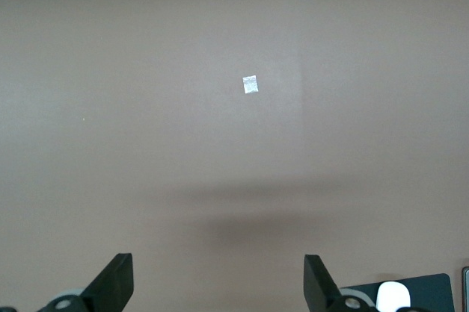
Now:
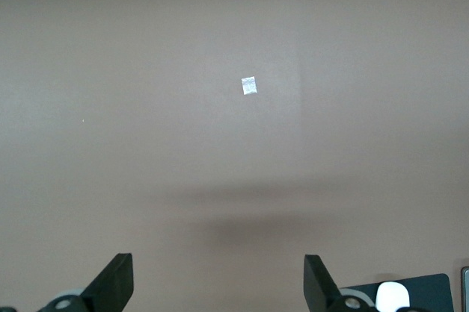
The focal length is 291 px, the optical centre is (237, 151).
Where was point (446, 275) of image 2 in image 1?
[447, 275]
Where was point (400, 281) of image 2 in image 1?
[401, 281]
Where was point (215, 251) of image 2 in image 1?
[215, 250]
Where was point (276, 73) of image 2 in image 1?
[277, 72]
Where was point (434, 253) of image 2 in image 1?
[435, 253]
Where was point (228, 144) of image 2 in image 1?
[229, 143]
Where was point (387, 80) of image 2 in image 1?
[389, 80]
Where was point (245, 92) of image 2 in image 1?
[246, 91]
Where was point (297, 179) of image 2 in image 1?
[298, 178]
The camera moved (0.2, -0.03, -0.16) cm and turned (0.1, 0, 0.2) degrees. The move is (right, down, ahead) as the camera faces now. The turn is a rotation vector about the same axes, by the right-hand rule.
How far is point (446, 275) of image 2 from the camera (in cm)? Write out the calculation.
In image 1: (447, 275)
Lens distortion: small
Without the rotation = (447, 275) rotated by (-0.1, 0, -0.2) degrees = (448, 275)
Disparity in x = 448 − 446 = 2 px, too small to triangulate
Estimated depth ≈ 53.3 cm
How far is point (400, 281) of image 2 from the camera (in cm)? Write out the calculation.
In image 1: (401, 281)
Lens distortion: small
Without the rotation = (401, 281) rotated by (-0.1, 0, -0.2) degrees = (402, 281)
Disparity in x = 402 − 400 = 2 px, too small to triangulate
Estimated depth ≈ 53.9 cm
